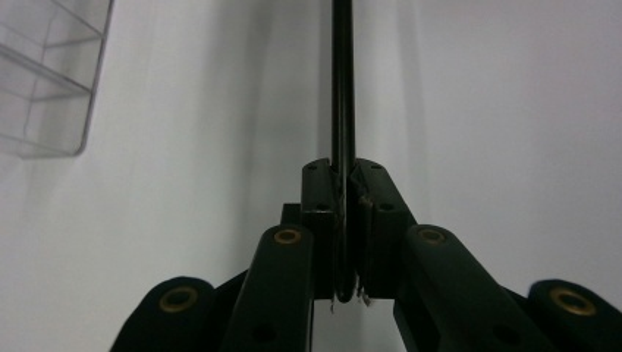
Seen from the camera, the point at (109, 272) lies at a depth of 0.179 meters.
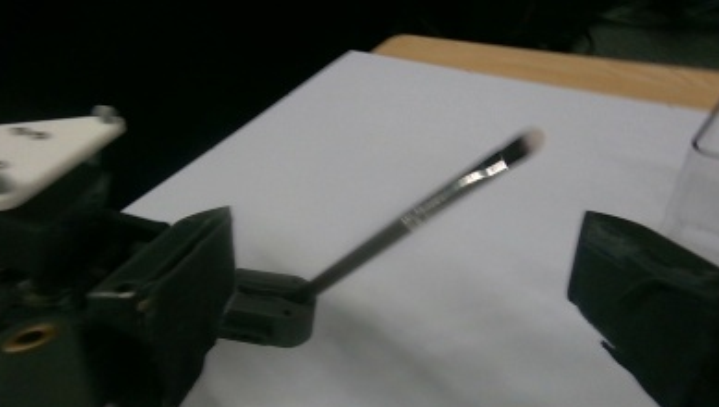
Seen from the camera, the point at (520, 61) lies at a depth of 0.495 meters.
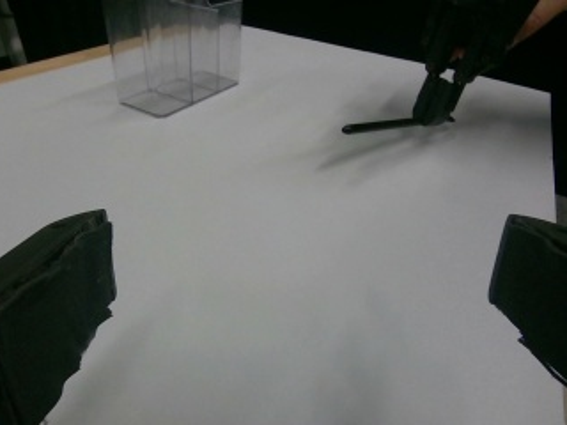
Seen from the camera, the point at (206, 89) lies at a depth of 0.388 meters.
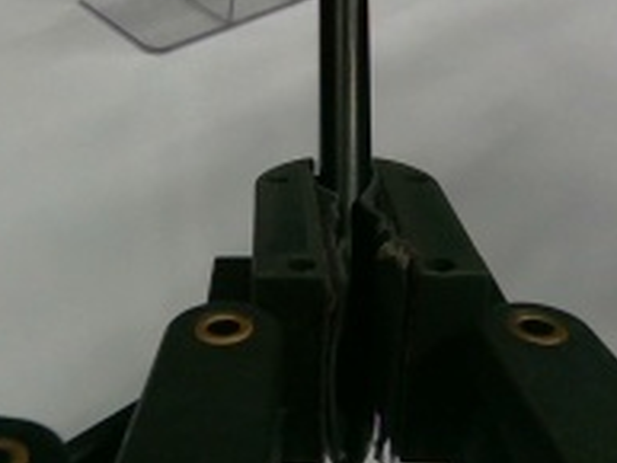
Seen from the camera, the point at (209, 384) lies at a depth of 0.063 meters.
